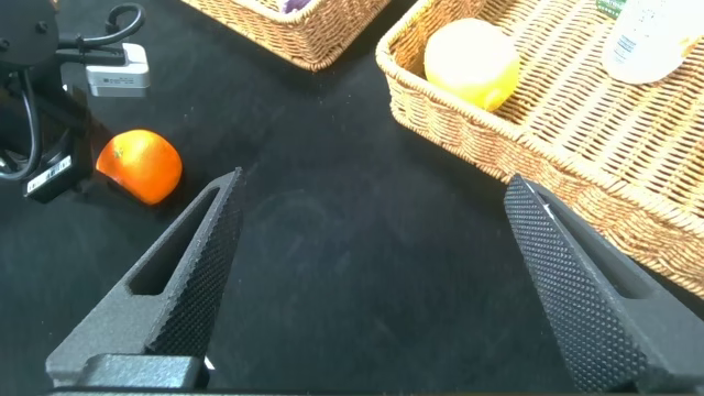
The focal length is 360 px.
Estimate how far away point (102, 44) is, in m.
0.26
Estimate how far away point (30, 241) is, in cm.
39.7
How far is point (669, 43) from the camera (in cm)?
23.4
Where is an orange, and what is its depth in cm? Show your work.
Location: (140, 165)
Edges: (125, 188), (161, 136)
Apparent size = √((161 − 125)² + (188 − 136)²) = 63 px
Real size ≈ 6.0 cm
Distance from the camera = focal length × real size ÷ apparent size = 360 × 6.0 ÷ 63 = 34.3 cm
